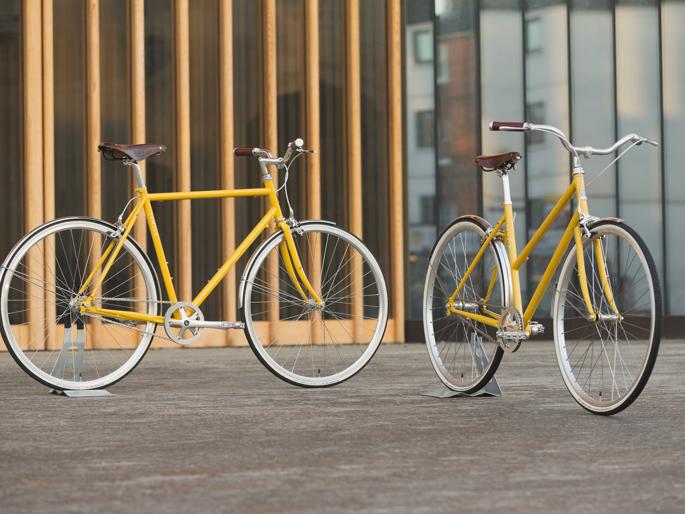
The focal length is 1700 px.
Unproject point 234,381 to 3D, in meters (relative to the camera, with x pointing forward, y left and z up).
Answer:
(9.88, 0.63, -0.73)

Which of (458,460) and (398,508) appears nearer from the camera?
(398,508)

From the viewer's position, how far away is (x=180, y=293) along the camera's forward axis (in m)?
16.1

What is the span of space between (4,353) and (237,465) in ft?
32.1

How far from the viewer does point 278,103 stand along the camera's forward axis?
17.0 m

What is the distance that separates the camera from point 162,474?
4881 mm

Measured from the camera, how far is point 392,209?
17439mm

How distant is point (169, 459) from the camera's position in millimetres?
5334

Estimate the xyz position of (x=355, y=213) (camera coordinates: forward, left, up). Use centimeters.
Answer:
(1709, -13, 44)

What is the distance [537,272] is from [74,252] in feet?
19.6

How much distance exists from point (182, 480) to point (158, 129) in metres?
11.8

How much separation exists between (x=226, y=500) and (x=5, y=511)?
561 millimetres

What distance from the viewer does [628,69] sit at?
1967 centimetres

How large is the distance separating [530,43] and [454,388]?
1138 cm

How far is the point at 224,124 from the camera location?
16.4m

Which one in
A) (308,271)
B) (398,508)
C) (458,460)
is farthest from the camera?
(308,271)

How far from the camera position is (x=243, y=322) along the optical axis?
8.88 meters

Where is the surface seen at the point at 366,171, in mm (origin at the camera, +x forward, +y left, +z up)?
(17516, -242, 882)

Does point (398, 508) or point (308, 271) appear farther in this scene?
point (308, 271)

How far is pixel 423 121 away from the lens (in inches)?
733

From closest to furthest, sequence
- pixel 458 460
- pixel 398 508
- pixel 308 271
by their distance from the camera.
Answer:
pixel 398 508 < pixel 458 460 < pixel 308 271

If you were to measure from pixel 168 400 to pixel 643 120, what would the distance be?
12.6 metres

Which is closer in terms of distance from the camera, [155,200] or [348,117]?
[155,200]
